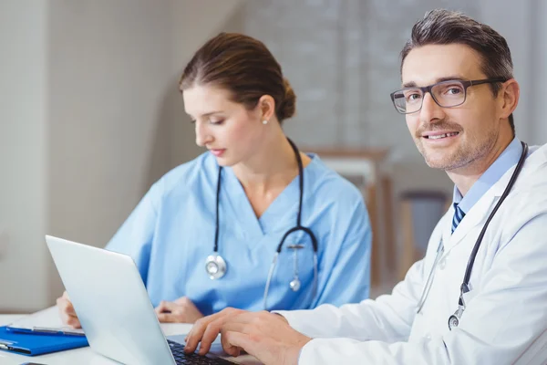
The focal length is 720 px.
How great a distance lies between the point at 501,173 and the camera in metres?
1.18

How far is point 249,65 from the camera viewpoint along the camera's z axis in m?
1.76

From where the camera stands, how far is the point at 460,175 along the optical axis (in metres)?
1.23

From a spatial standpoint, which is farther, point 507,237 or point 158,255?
point 158,255

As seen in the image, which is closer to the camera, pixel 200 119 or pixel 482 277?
pixel 482 277

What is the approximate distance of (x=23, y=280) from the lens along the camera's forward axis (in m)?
2.89

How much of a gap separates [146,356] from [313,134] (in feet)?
12.8

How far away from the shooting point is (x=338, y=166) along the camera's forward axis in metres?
4.07

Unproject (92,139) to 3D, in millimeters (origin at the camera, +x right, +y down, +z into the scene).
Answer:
(-820, -196, 3279)

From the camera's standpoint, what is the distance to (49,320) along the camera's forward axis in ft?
4.80

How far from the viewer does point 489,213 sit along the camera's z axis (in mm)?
1151

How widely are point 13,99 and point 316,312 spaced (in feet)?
6.19

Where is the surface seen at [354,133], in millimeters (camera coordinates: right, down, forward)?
(545, -330, 4891)

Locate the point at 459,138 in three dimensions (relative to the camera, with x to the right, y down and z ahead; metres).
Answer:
(0.30, -0.07, 1.17)

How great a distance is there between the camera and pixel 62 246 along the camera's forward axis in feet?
3.70

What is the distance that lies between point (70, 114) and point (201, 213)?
1453mm

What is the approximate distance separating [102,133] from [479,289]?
263 centimetres

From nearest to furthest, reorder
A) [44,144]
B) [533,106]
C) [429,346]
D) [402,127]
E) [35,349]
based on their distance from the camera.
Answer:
[429,346]
[35,349]
[44,144]
[533,106]
[402,127]

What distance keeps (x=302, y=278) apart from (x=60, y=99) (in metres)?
1.64

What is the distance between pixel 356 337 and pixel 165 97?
10.7 feet

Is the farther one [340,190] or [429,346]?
[340,190]

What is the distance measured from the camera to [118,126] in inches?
142

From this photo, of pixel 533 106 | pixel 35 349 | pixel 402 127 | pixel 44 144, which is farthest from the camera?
pixel 402 127
